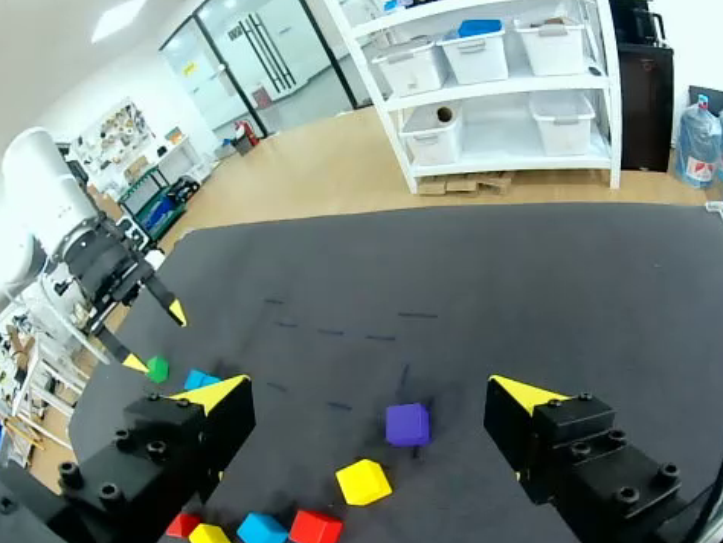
Input: Between the spot at pixel <420, 205> and the yellow cube at <363, 482>, what's closest to the camera?
Output: The yellow cube at <363, 482>.
Input: Find the depth of the purple cube at <404, 424>.
Output: I'd estimate 23 centimetres.
Input: how far apart the purple cube at <404, 424> and the yellow cube at <363, 482>
Output: About 6 centimetres.
Input: How far is the spot at pixel <241, 72> from where the picture was taken?
Output: Roughly 334 centimetres.
Input: From the camera, how far is the spot at pixel <218, 144>?
Output: Roughly 436 centimetres.
Input: How far away does the spot at pixel <176, 391> sit from the point where this was shot?
Output: It's roughly 43 centimetres from the lens.
